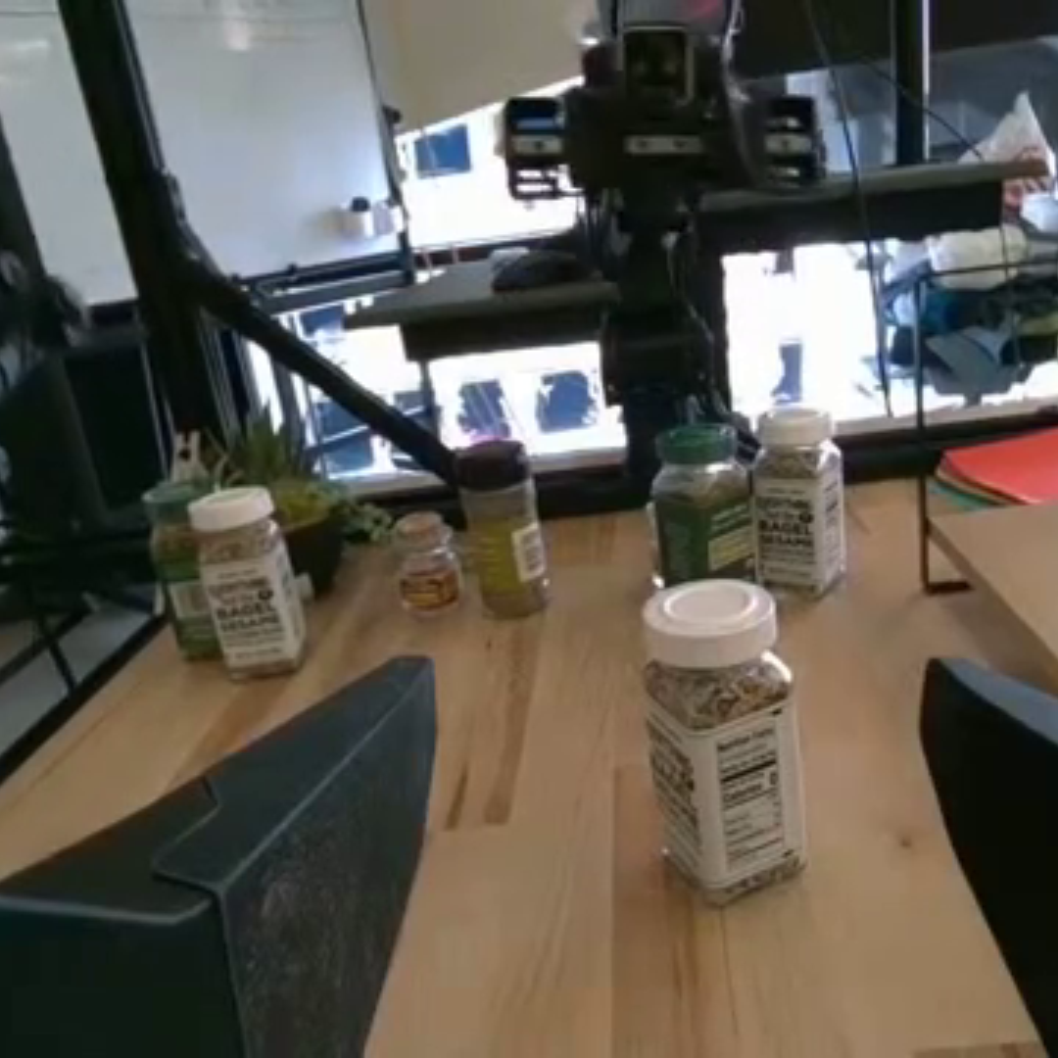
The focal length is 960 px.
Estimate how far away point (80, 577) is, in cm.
78.6
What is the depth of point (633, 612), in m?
0.58
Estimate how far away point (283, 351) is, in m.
0.70
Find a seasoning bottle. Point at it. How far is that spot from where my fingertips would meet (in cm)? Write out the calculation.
Where the fingertips would meet: pixel (686, 697), depth ≈ 10.9 cm
Seasoning bottle: pixel (683, 853), depth ≈ 34.7 cm
Forward = object depth - fingertip depth = 34.7 - 10.9 = 23.8 cm
Right of the fingertips ≈ 2.2 cm
Down from the fingertips ≈ 9.8 cm
Distance = √(forward² + right² + down²) = √(23.8² + 2.2² + 9.8²) = 25.8 cm
